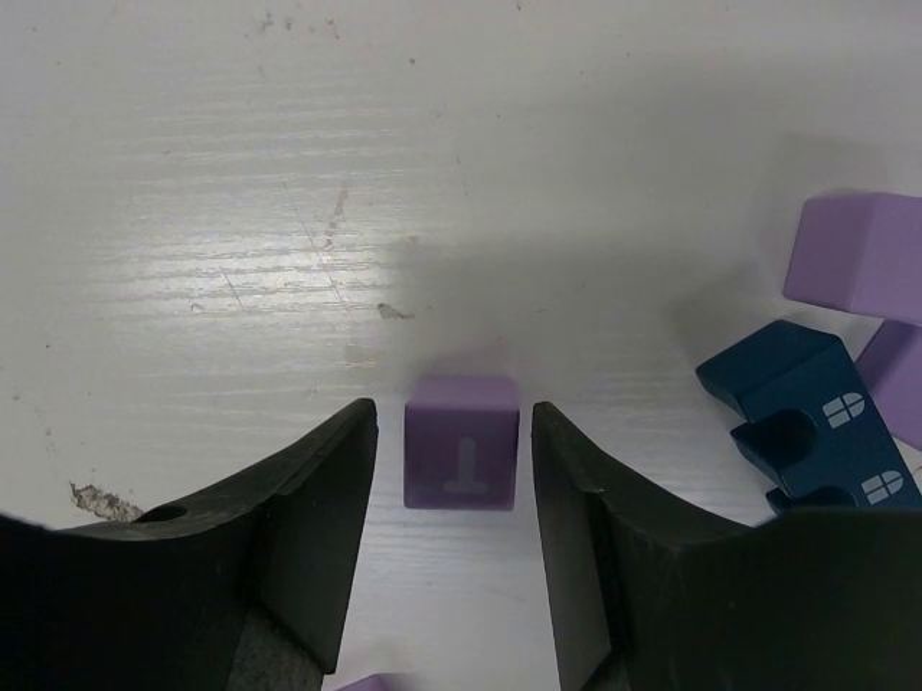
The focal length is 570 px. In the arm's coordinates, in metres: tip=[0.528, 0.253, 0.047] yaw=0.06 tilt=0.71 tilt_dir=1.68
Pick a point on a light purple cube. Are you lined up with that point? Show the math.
Light purple cube: at (856, 259)
Where the gripper would land, going straight down: (451, 413)
Offset right in the picture ≈ 0.099 m
Offset up in the picture ≈ 0.040 m
Picture right, in the arm's axes = (cos(yaw), sin(yaw)) = (cos(0.06), sin(0.06)) = (0.998, 0.060)
Picture up, in the arm's axes = (-sin(yaw), cos(yaw)) = (-0.060, 0.998)
Move = offset right · picture right + offset up · picture up = 0.099 · (0.998, 0.060) + 0.040 · (-0.060, 0.998) = (0.096, 0.046) m
Target = tip + move = (0.528, 0.253) + (0.096, 0.046) = (0.624, 0.299) m
Distance to move = √(0.096² + 0.046²) = 0.106 m
Lined up (within 0.02 m)? 0.106 ≥ 0.02, so no
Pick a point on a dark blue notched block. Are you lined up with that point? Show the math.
Dark blue notched block: at (814, 432)
Where the gripper would land, going straight down: (451, 413)
Offset right in the picture ≈ 0.093 m
Offset up in the picture ≈ -0.004 m
Picture right, in the arm's axes = (cos(yaw), sin(yaw)) = (cos(0.06), sin(0.06)) = (0.998, 0.060)
Picture up, in the arm's axes = (-sin(yaw), cos(yaw)) = (-0.060, 0.998)
Move = offset right · picture right + offset up · picture up = 0.093 · (0.998, 0.060) + (-0.004) · (-0.060, 0.998) = (0.093, 0.002) m
Target = tip + move = (0.528, 0.253) + (0.093, 0.002) = (0.621, 0.255) m
Distance to move = √(0.093² + 0.002²) = 0.093 m
Lined up (within 0.02 m)? 0.093 ≥ 0.02, so no
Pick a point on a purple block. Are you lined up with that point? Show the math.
Purple block: at (888, 363)
Where the gripper would land, going straight down: (451, 413)
Offset right in the picture ≈ 0.122 m
Offset up in the picture ≈ 0.011 m
Picture right, in the arm's axes = (cos(yaw), sin(yaw)) = (cos(0.06), sin(0.06)) = (0.998, 0.060)
Picture up, in the arm's axes = (-sin(yaw), cos(yaw)) = (-0.060, 0.998)
Move = offset right · picture right + offset up · picture up = 0.122 · (0.998, 0.060) + 0.011 · (-0.060, 0.998) = (0.121, 0.018) m
Target = tip + move = (0.528, 0.253) + (0.121, 0.018) = (0.649, 0.271) m
Distance to move = √(0.121² + 0.018²) = 0.122 m
Lined up (within 0.02 m)? 0.122 ≥ 0.02, so no
